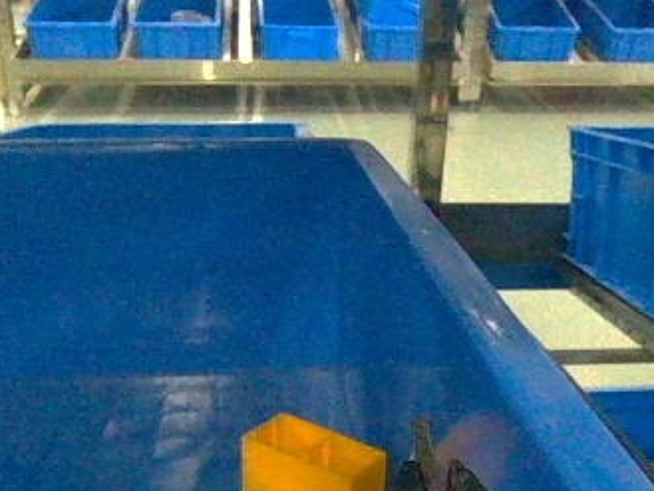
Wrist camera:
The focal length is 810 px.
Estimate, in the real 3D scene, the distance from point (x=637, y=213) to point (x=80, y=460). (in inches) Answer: 23.0
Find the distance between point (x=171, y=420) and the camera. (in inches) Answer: 20.3
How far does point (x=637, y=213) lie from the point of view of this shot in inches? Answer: 31.5
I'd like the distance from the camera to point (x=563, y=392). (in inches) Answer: 7.5
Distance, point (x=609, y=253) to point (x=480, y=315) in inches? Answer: 27.1
